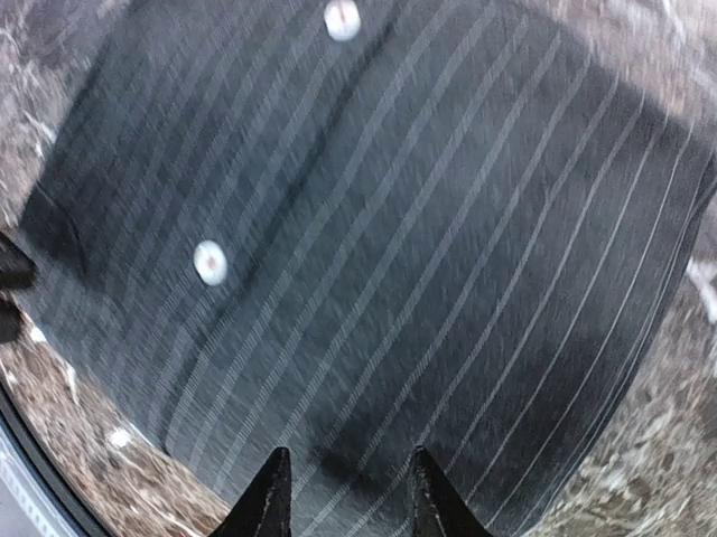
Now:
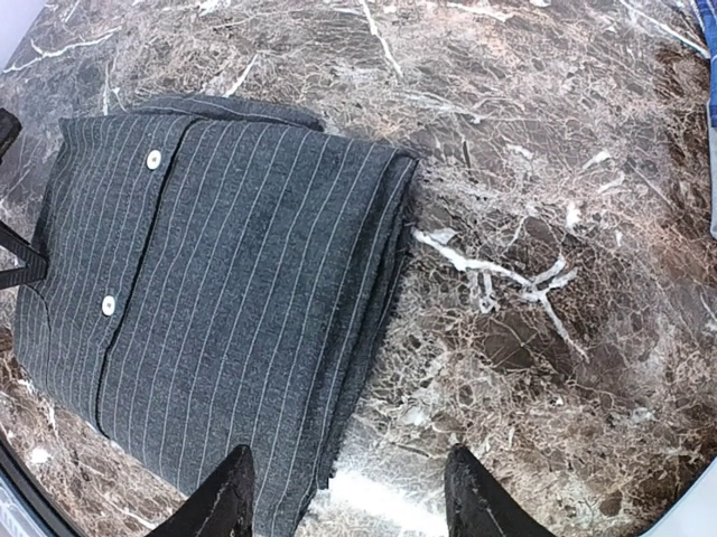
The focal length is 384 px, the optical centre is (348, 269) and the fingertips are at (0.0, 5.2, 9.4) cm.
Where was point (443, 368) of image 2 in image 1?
[661, 430]
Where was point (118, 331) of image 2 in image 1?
[226, 315]
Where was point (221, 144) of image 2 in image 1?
[482, 28]
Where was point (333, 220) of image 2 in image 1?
[642, 218]
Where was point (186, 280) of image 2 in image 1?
[394, 253]
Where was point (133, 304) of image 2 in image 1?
[264, 273]
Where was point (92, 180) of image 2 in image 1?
[199, 36]
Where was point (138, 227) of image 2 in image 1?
[296, 134]
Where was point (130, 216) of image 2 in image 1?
[281, 111]
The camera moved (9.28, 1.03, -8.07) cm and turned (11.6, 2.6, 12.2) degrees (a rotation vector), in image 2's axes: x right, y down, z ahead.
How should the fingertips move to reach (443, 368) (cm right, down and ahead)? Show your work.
Same point in image 1: (661, 430)
Lens distortion: too large to triangulate
Estimated depth ≈ 18.9 cm
Right of the camera ≈ 4.9 cm
Down from the camera ≈ 5.1 cm
From the fingertips = (right, down, depth) − fingertips = (4.9, 5.1, 18.9) − (0.0, 5.2, 9.4) = (4.9, -0.1, 9.5) cm
Is that point where the fingertips would close? no
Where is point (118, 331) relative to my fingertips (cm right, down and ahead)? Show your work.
Same point in image 1: (226, 315)
Lens distortion: too large to triangulate
Estimated depth ≈ 18.9 cm
Right of the camera ≈ -13.0 cm
Down from the camera ≈ 3.5 cm
From the fingertips = (right, down, depth) − fingertips = (-13.0, 3.5, 18.9) − (0.0, 5.2, 9.4) = (-13.0, -1.7, 9.5) cm
Is that point where the fingertips would close? no
